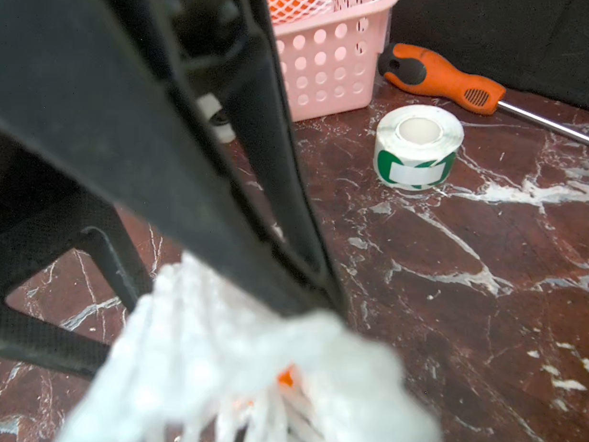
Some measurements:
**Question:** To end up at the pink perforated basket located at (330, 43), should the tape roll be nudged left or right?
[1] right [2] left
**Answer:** 2

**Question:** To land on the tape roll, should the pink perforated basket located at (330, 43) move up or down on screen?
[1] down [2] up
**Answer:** 1

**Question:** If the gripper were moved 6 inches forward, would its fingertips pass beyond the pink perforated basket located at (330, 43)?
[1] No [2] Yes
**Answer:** 1

